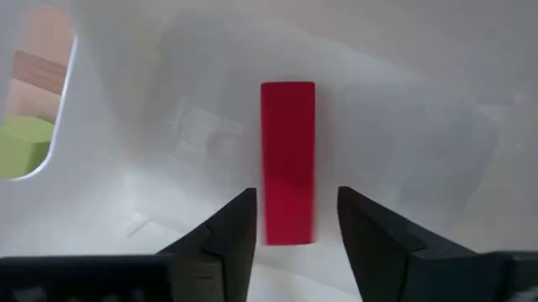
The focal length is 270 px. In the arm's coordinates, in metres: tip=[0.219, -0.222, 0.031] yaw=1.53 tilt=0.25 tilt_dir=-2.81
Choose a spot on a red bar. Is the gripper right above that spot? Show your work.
Red bar: pixel (287, 159)
Where the gripper would land: (300, 184)
Offset right in the picture ≈ -0.007 m
Offset up in the picture ≈ 0.012 m
Picture right, in the arm's axes = (cos(yaw), sin(yaw)) = (cos(1.53), sin(1.53)) = (0.041, 0.999)
Picture up, in the arm's axes = (-sin(yaw), cos(yaw)) = (-0.999, 0.041)
Move = offset right × picture right + offset up × picture up = -0.007 × (0.041, 0.999) + 0.012 × (-0.999, 0.041) = (-0.012, -0.007) m
Goal = tip + move = (0.219, -0.222) + (-0.012, -0.007) = (0.207, -0.229) m
Length of the move = √((-0.012)² + (-0.007)²) = 0.014 m
Lined up (within 0.02 m)? 0.014 < 0.02, so yes
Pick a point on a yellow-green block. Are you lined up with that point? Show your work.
Yellow-green block: pixel (23, 144)
Where the gripper would land: (300, 184)
Offset right in the picture ≈ -0.132 m
Offset up in the picture ≈ 0.019 m
Picture right, in the arm's axes = (cos(yaw), sin(yaw)) = (cos(1.53), sin(1.53)) = (0.041, 0.999)
Picture up, in the arm's axes = (-sin(yaw), cos(yaw)) = (-0.999, 0.041)
Move = offset right × picture right + offset up × picture up = -0.132 × (0.041, 0.999) + 0.019 × (-0.999, 0.041) = (-0.024, -0.131) m
Goal = tip + move = (0.219, -0.222) + (-0.024, -0.131) = (0.195, -0.353) m
Length of the move = √((-0.024)² + (-0.131)²) = 0.133 m
Lined up (within 0.02 m)? 0.133 ≥ 0.02, so no
